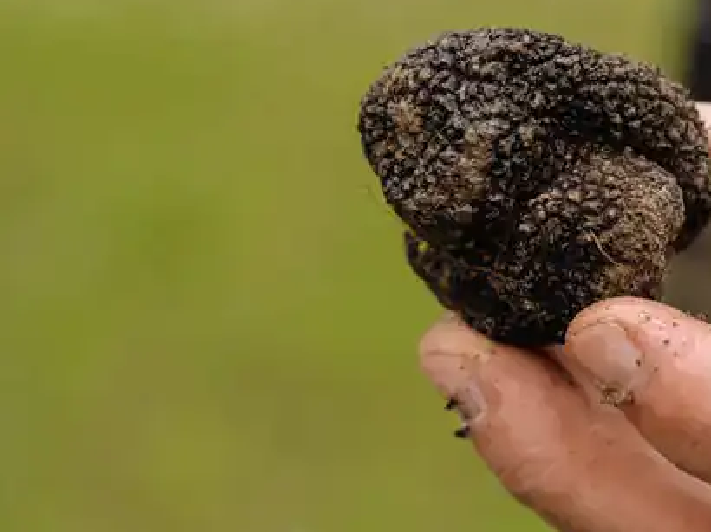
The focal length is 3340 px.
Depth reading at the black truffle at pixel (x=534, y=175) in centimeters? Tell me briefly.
Depth: 52.9 centimetres.
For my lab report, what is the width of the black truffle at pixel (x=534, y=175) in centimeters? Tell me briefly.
I'd estimate 5.6 centimetres.
